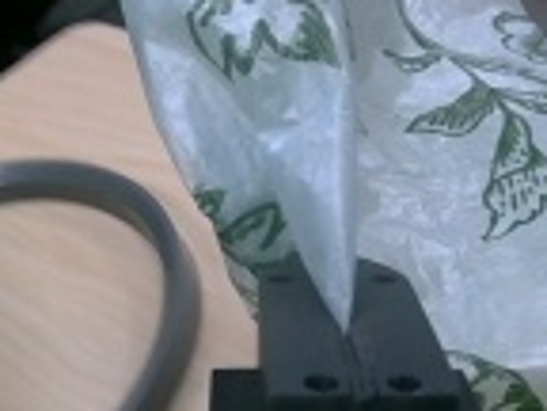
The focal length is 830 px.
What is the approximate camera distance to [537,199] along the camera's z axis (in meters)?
0.156

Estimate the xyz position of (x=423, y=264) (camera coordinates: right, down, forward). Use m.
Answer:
(0.027, 0.011, 0.147)

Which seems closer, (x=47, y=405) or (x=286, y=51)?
(x=286, y=51)

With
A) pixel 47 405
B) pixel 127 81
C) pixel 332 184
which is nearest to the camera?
pixel 332 184

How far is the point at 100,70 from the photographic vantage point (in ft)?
1.929

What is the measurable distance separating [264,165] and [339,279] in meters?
0.024

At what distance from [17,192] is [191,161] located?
15.31 inches

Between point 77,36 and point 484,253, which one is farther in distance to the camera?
point 77,36

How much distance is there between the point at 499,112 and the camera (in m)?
0.168

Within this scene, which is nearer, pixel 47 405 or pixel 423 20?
pixel 423 20

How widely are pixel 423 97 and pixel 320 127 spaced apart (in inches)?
2.35

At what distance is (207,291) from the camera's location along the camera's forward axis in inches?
16.08

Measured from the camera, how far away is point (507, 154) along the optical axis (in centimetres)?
16.3

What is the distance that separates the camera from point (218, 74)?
0.129 meters

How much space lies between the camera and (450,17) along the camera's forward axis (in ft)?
0.587

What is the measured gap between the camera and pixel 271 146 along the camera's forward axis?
0.120 m

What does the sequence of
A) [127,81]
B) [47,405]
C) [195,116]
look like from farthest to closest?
[127,81] → [47,405] → [195,116]

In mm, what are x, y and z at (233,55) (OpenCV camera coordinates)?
(-6, -23, 128)

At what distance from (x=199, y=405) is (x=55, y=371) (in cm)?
7.9

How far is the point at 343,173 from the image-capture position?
0.368 ft

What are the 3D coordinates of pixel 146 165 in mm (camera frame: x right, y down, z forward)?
(-76, -23, 494)

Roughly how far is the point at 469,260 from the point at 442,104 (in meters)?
0.037

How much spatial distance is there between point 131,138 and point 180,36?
1.282 feet
